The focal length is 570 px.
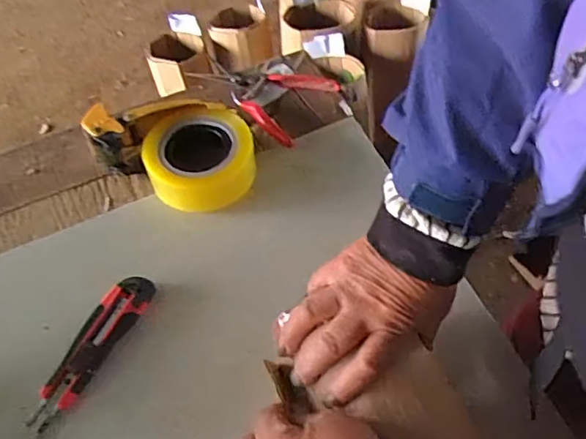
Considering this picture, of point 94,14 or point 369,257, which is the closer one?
point 369,257

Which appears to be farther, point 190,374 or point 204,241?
point 204,241

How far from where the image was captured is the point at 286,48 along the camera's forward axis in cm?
112.0

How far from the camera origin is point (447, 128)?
370 mm

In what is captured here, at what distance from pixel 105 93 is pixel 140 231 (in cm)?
127.3

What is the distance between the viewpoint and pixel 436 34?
0.360m

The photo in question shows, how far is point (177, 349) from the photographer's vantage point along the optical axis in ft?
1.826

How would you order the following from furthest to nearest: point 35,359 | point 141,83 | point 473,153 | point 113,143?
point 141,83, point 113,143, point 35,359, point 473,153

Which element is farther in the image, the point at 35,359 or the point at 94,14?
the point at 94,14

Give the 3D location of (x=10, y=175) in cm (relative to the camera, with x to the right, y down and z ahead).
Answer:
(-33.2, -5.1, 66.8)

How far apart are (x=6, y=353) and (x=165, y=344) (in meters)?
0.153

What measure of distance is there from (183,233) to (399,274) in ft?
0.884

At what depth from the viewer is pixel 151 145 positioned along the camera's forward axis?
618 millimetres

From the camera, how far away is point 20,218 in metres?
0.637

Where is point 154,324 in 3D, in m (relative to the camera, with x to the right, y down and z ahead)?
(-0.136, 0.104, 0.561)

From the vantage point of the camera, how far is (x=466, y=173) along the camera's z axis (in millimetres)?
380

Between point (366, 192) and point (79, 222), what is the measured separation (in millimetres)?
329

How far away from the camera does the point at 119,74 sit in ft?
5.792

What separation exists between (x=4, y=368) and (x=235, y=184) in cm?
28.7

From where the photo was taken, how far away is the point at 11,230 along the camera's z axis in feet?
2.067

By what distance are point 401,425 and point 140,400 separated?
24.8 centimetres

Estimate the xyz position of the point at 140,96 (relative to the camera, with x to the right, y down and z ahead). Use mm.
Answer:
(-467, -375, 1737)

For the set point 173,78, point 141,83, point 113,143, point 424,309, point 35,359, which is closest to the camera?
point 424,309
